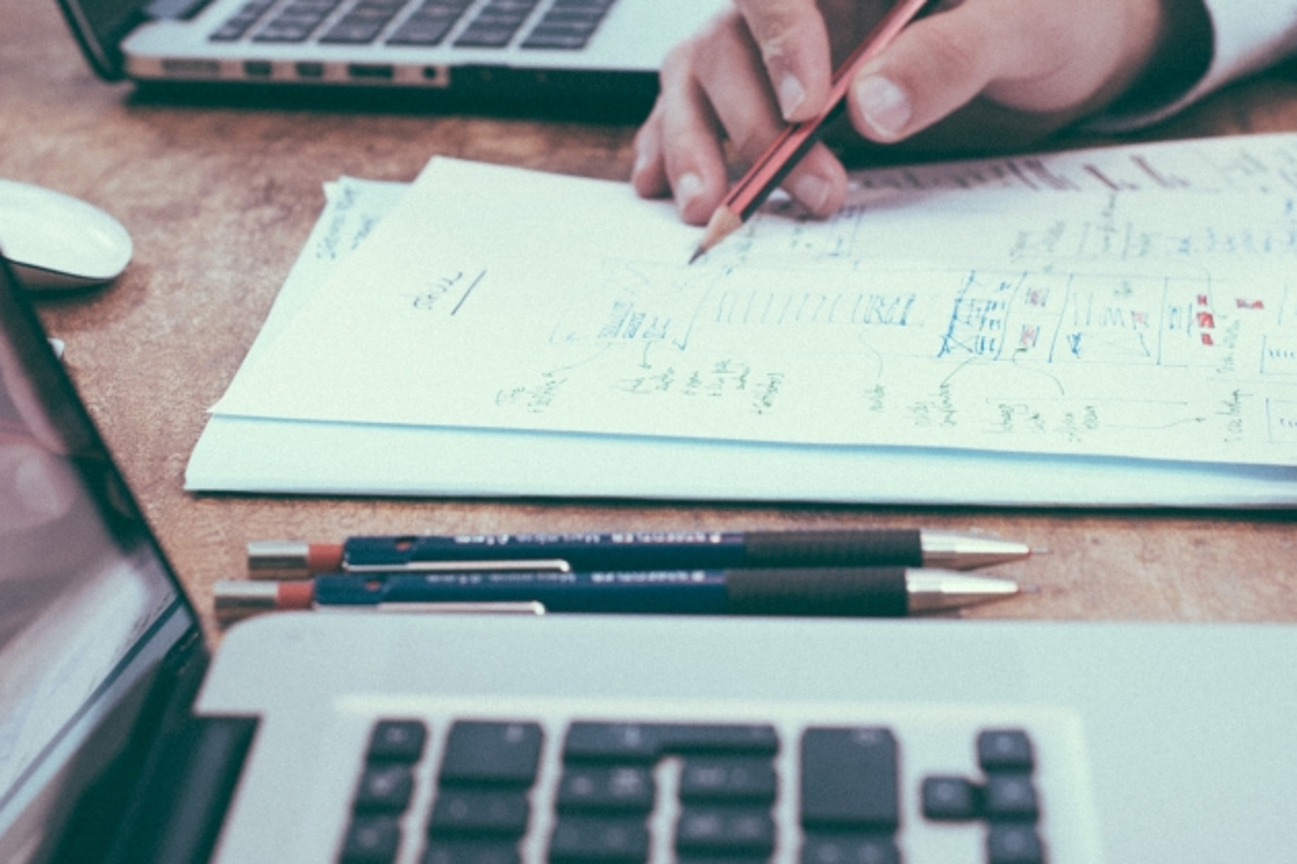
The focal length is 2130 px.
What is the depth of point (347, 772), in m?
0.311
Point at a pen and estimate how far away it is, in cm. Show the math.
Pixel: (638, 590)
Opposite edges: (215, 590), (1015, 590)
Size in pixels = 1015 - 215 = 800 px
Real size ≈ 13.4 cm
Depth = focal length · real size / size in pixels = 2130 · 13.4 / 800 = 35.7 cm
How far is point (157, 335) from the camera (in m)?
0.445
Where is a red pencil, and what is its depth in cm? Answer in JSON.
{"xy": [895, 27], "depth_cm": 48.2}
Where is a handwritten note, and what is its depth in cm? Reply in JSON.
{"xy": [928, 310], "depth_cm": 42.9}
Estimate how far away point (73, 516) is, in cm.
33.7
